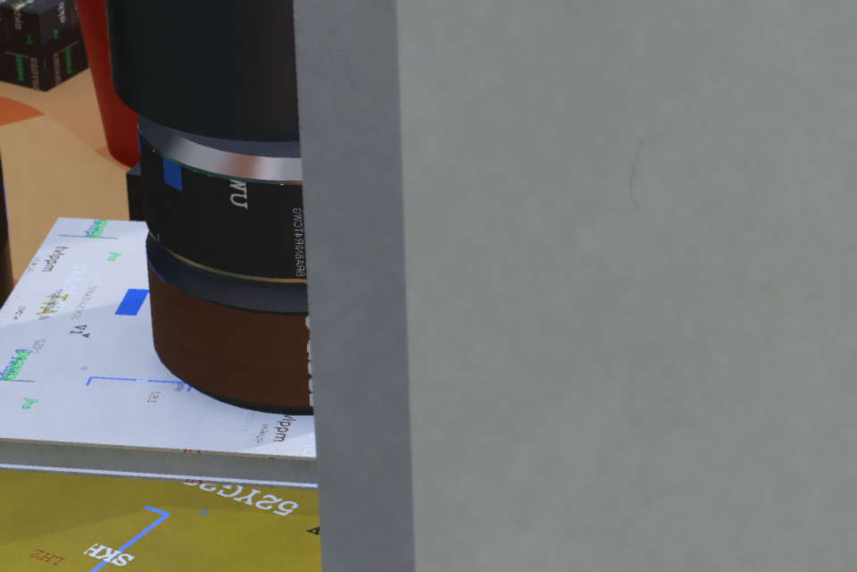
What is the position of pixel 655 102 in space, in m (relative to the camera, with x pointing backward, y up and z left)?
(-0.355, 0.023, -0.028)

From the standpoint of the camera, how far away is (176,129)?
0.696m

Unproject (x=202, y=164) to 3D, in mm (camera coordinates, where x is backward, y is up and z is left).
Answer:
(-686, 29, 54)

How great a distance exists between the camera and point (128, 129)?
943 millimetres

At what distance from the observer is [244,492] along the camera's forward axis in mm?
699

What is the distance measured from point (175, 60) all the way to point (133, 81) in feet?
0.064

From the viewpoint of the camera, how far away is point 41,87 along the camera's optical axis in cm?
100.9

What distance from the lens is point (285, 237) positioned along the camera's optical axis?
2.248 feet

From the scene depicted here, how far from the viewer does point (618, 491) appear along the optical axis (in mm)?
377

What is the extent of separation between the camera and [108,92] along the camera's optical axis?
3.086 ft

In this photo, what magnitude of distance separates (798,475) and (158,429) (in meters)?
0.329

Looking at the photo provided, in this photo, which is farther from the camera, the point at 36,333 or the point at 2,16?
the point at 2,16

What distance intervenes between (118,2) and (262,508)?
12.7 centimetres

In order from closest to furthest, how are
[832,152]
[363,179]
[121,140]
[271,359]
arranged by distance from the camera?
[363,179] < [832,152] < [271,359] < [121,140]

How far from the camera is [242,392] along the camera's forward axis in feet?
2.324

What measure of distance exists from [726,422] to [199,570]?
301mm

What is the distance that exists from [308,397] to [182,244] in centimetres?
4.8

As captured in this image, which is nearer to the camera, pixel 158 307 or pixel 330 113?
pixel 330 113

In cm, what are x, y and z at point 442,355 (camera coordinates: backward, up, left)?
(-34.7, -0.8, -0.2)

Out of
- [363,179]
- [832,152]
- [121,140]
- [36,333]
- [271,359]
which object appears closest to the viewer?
[363,179]

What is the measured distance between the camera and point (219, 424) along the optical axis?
0.709 metres
